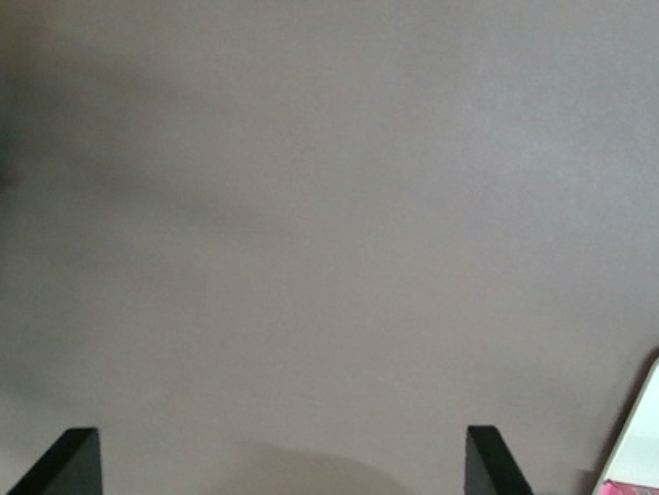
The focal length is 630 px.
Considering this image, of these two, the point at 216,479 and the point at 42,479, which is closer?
the point at 42,479

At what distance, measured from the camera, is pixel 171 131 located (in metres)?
0.507

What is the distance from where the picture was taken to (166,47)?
1.611 feet

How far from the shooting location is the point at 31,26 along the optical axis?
49.3 cm

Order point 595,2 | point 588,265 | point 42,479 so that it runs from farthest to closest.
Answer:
1. point 588,265
2. point 595,2
3. point 42,479

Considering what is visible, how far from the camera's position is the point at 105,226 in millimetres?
528

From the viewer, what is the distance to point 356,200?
1.680 ft

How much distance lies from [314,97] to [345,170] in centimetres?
6.3

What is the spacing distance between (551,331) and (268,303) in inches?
9.52

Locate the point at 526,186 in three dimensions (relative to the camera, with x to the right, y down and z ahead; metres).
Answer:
(0.160, -0.050, 0.501)

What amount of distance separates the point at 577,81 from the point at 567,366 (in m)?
0.240

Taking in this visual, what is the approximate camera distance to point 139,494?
1.920ft

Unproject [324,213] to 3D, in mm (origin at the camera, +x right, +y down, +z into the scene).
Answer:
(-4, -28, 516)

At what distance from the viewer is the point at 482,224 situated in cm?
51.0

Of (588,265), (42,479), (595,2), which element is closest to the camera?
(42,479)

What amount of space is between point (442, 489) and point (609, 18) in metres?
0.427

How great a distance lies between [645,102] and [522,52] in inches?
4.18

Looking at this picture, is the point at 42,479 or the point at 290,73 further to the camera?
the point at 290,73

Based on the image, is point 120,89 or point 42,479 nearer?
point 42,479

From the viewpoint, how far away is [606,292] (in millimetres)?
516

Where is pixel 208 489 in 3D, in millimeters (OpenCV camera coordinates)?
(-108, 217, 580)

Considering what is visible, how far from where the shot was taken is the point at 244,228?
0.522 m

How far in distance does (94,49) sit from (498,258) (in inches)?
14.48
